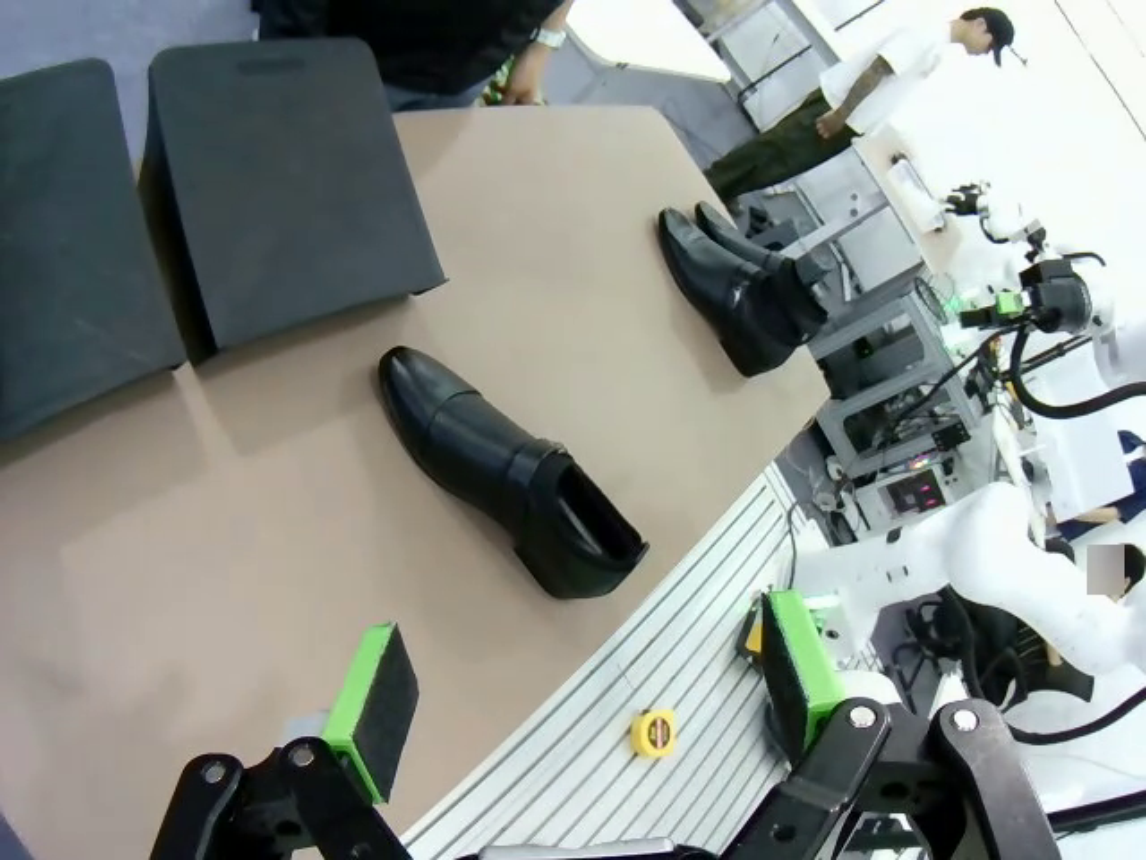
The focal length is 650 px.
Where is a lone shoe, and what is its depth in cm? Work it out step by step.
Pixel: (504, 470)
Endpoints: (385, 354), (620, 582)
Span in pixels = sqrt((620 - 385)**2 + (582 - 354)**2) = 327 px
Real span ~ 26.9 cm
Distance from the camera = focal length * real span / span in pixels = 650 * 26.9 / 327 = 53.5 cm
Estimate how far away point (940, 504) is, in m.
2.682
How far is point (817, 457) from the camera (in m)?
2.784
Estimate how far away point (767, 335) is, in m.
0.849
